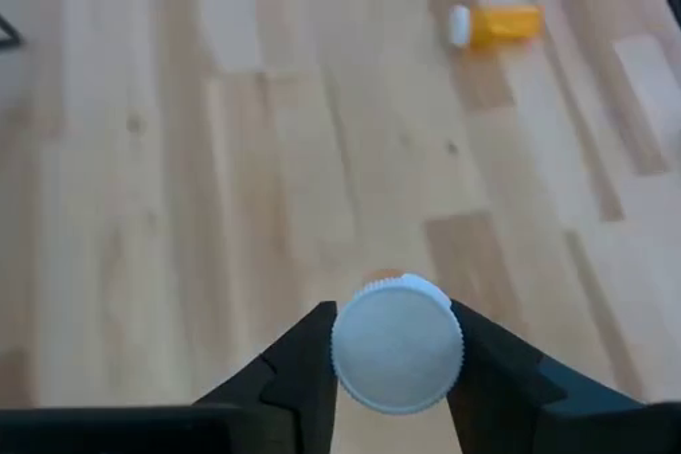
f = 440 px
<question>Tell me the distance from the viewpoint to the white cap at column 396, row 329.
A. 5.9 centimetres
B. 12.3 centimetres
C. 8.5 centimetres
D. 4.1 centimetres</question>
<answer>C</answer>
